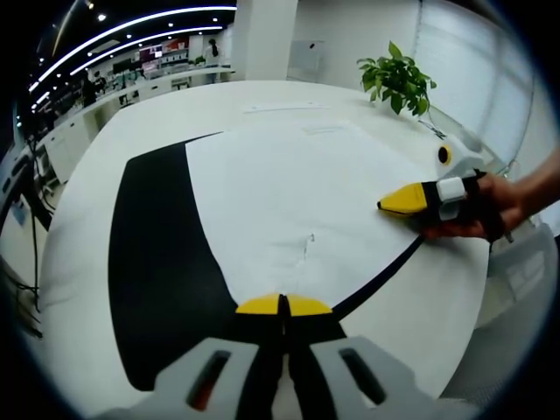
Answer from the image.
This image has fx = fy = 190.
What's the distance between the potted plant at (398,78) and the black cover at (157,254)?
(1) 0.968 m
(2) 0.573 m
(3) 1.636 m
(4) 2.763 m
1
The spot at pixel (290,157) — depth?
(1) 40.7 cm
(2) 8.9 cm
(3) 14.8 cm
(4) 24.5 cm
4
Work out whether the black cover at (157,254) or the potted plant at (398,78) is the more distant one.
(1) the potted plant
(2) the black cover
1
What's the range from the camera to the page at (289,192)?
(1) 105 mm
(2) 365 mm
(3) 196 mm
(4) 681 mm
3
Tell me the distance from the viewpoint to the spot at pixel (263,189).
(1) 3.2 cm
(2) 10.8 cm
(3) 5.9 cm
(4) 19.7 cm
4
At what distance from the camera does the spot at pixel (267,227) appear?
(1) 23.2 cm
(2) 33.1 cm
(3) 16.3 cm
3
